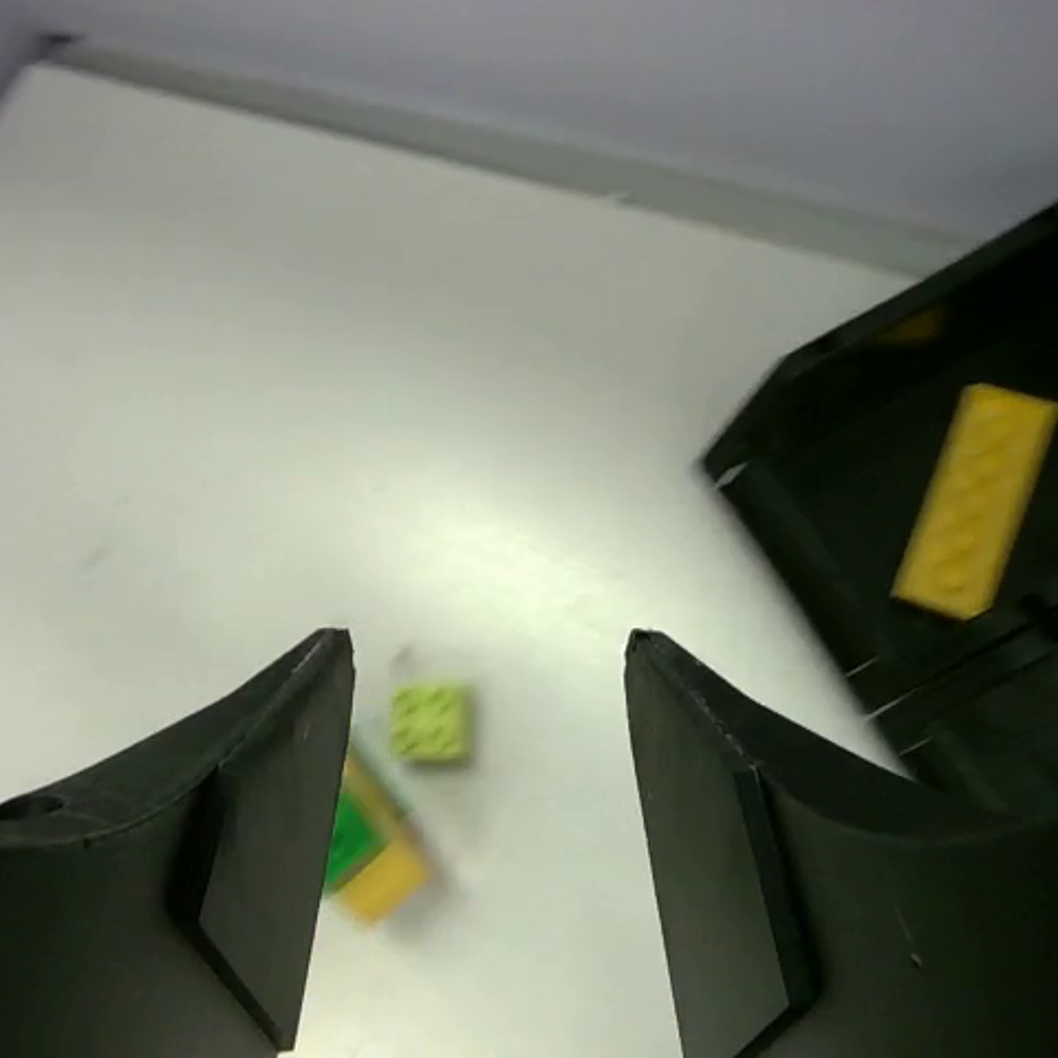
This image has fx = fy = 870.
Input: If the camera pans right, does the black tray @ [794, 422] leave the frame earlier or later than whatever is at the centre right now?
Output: Later.
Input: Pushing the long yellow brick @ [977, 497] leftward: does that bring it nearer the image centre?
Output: Yes.
